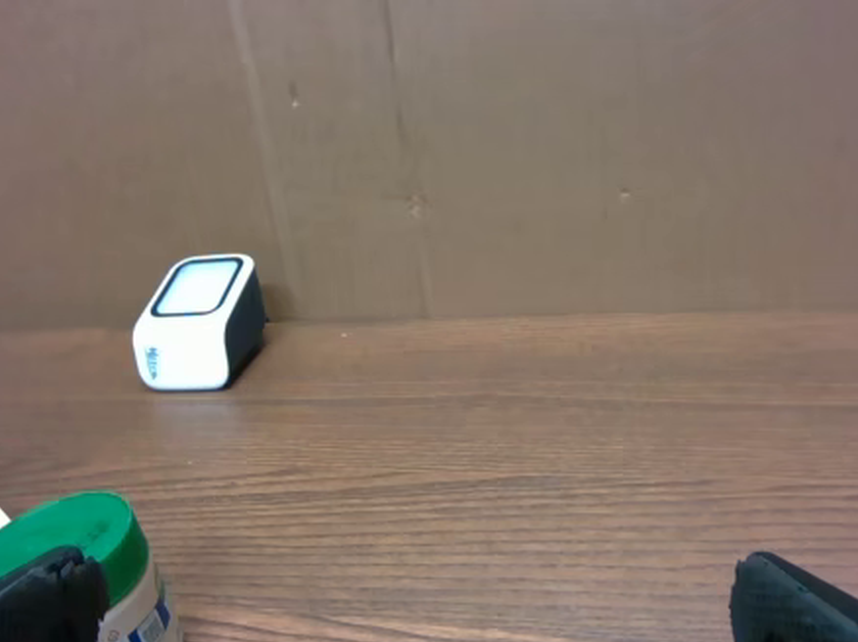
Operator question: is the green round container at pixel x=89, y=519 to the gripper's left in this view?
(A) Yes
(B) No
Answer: (A) Yes
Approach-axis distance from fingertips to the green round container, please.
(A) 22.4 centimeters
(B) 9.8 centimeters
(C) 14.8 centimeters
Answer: (C) 14.8 centimeters
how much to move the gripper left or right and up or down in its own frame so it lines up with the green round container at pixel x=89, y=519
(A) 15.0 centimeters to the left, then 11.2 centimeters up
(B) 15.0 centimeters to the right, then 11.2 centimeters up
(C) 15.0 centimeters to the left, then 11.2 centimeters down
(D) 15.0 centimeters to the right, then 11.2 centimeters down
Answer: (C) 15.0 centimeters to the left, then 11.2 centimeters down
